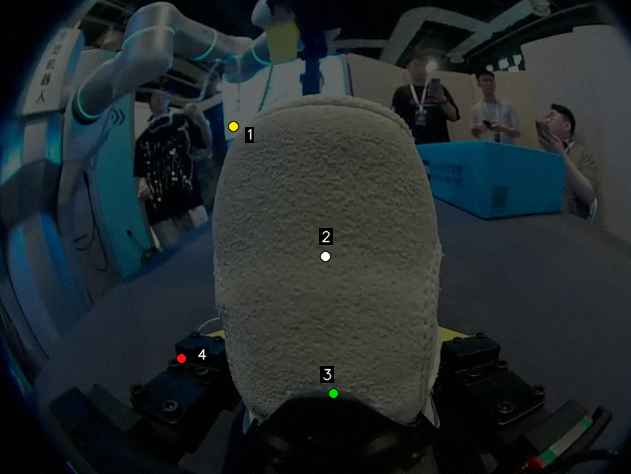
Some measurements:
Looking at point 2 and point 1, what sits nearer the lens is point 2.
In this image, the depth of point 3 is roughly 46 mm.
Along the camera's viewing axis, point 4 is 68 mm out.
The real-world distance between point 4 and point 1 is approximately 1995 mm.
